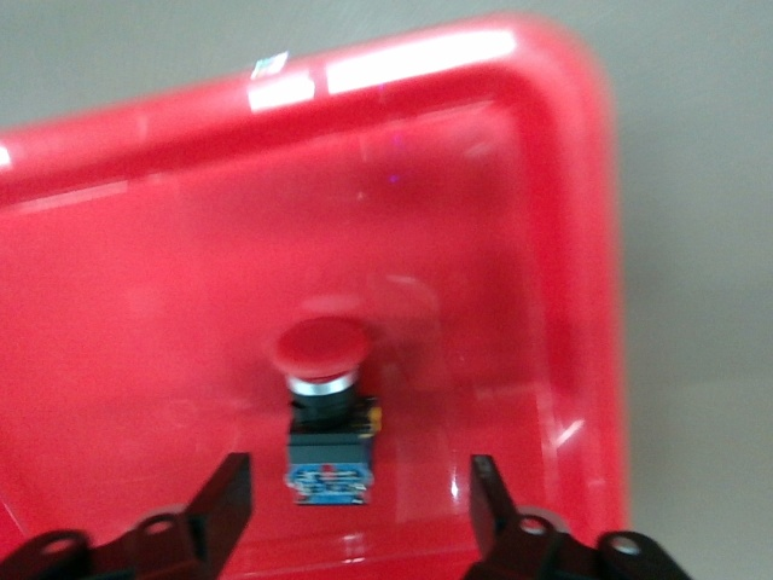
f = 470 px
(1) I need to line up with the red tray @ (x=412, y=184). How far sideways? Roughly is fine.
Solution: Right: 2cm.
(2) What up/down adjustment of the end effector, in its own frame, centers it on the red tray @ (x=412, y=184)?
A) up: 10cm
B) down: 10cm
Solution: A
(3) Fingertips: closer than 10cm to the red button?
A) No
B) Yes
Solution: B
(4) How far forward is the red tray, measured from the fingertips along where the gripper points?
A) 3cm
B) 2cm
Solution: A
